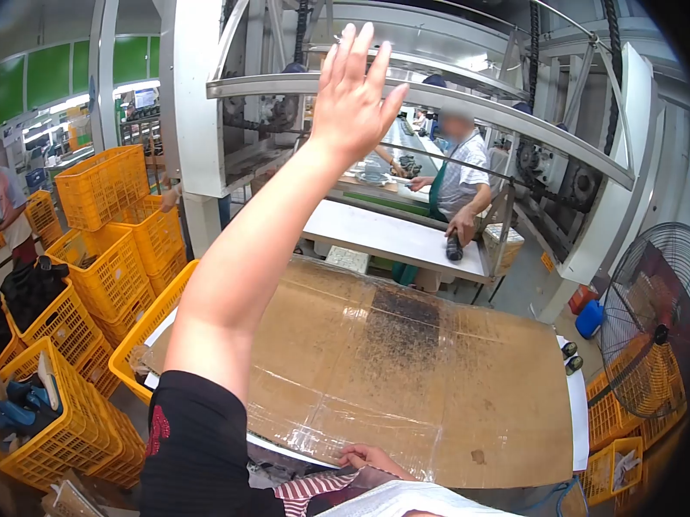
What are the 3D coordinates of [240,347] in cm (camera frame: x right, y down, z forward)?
(-9.5, 8.3, 22.3)

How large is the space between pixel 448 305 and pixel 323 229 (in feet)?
1.746

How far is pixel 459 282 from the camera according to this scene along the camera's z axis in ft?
7.864

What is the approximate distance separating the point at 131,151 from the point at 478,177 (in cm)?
215.9

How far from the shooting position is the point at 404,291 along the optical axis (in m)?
0.935

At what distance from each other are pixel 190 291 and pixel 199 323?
3.1 centimetres

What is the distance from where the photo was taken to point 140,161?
4.653 ft

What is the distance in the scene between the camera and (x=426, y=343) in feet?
2.455

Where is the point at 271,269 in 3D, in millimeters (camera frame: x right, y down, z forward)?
(-68, 10, 242)

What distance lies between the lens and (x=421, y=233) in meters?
0.997

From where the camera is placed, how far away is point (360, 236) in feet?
3.035

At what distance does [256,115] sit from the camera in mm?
798

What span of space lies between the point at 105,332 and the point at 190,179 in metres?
1.517

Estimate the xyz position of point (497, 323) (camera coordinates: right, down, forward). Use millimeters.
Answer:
(562, 235, 838)

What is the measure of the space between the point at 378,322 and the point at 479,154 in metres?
0.965

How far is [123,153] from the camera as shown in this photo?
128.4 centimetres

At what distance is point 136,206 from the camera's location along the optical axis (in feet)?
5.527

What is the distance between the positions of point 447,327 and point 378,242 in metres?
0.372
